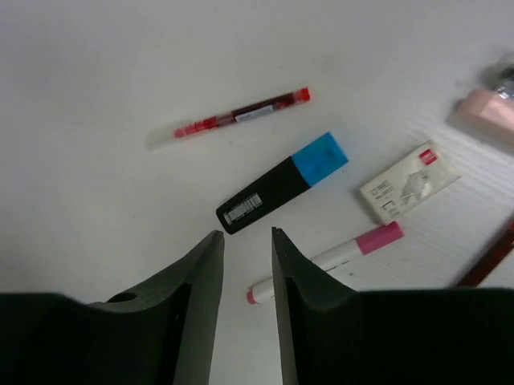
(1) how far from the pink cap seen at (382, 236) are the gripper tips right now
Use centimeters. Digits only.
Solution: 11.2
